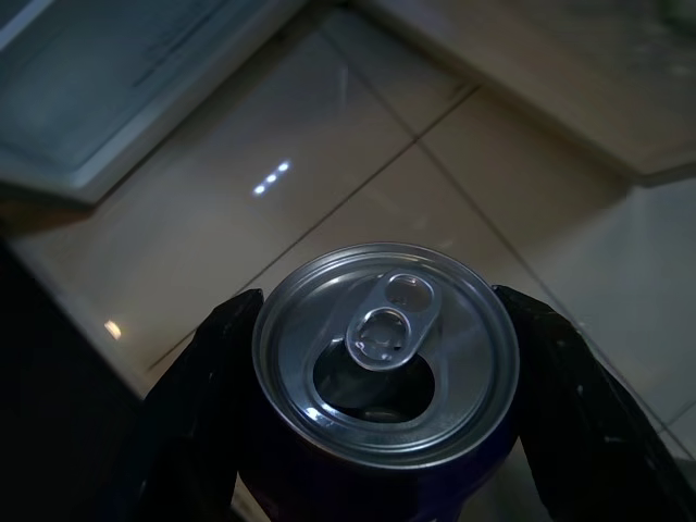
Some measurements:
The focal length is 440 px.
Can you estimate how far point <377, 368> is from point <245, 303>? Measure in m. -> 0.031 m
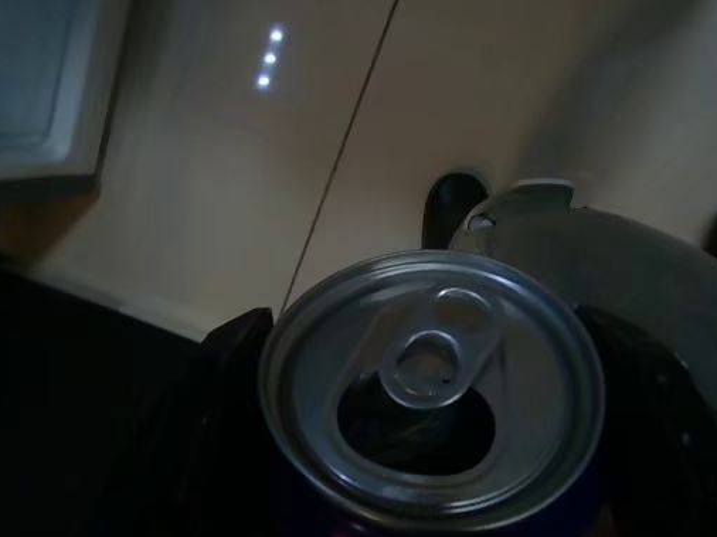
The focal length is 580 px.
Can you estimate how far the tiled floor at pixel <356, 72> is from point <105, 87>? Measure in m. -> 0.264 m
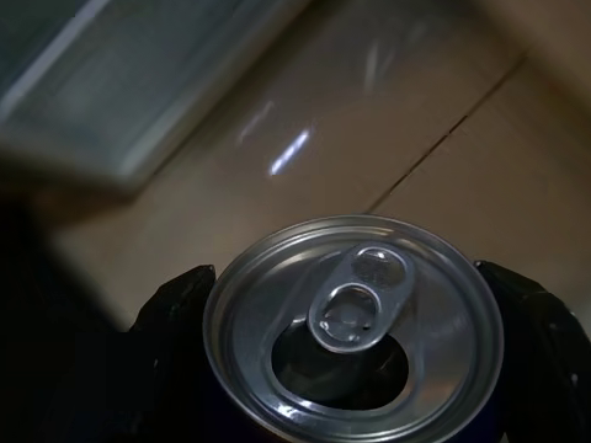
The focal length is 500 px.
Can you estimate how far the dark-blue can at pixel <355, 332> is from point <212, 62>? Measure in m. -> 0.625 m
